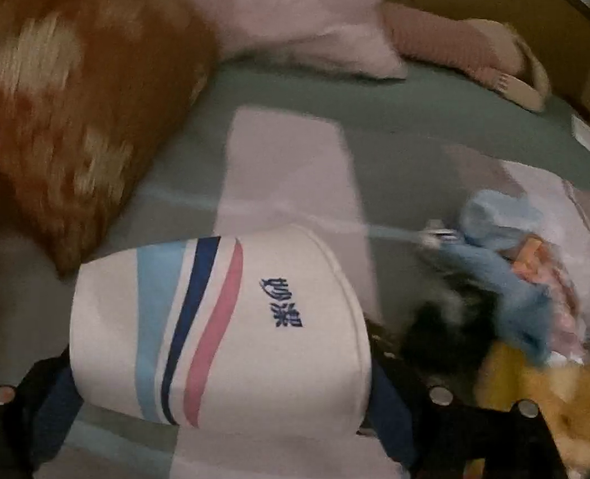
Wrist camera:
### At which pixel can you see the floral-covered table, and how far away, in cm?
Floral-covered table not found.

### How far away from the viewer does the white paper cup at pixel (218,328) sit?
9.1 cm.

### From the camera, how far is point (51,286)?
19.7 cm.

